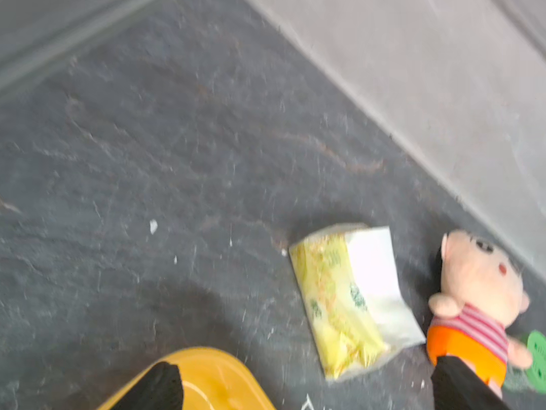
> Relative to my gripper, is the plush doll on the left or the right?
Right.
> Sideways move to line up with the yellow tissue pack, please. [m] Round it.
Right: 0.05 m.
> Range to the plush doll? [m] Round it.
0.39 m.
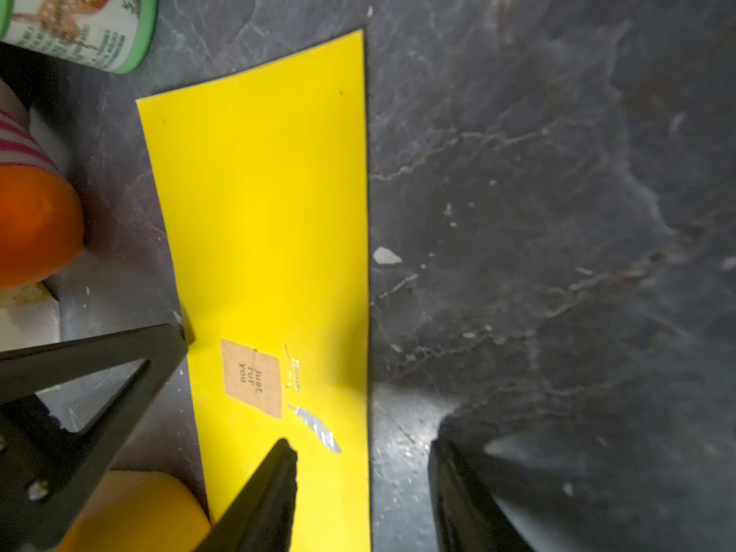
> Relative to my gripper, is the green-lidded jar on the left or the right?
Left.
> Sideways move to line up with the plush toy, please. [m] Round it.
Left: 0.17 m.
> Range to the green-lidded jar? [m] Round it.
0.12 m.
